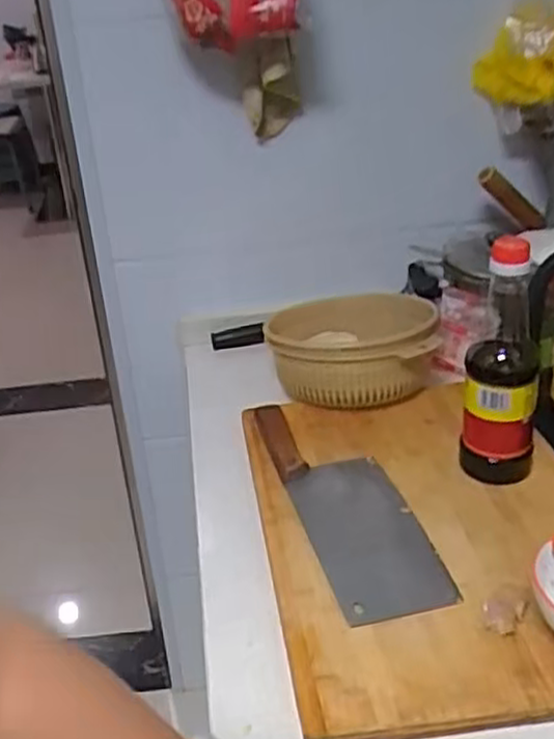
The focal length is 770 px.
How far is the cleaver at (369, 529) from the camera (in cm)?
75.6
